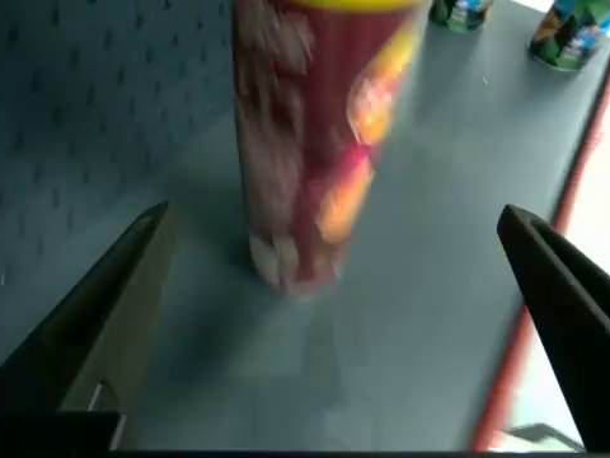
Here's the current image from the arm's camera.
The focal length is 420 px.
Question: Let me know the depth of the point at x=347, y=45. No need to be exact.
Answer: The depth is 14 centimetres.

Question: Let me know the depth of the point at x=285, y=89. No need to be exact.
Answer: The depth is 16 centimetres.

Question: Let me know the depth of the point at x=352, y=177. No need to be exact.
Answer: The depth is 20 centimetres.

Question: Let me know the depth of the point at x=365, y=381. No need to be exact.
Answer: The depth is 25 centimetres.

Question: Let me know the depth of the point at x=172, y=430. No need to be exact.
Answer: The depth is 23 centimetres.

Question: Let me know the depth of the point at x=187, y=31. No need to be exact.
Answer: The depth is 31 centimetres.

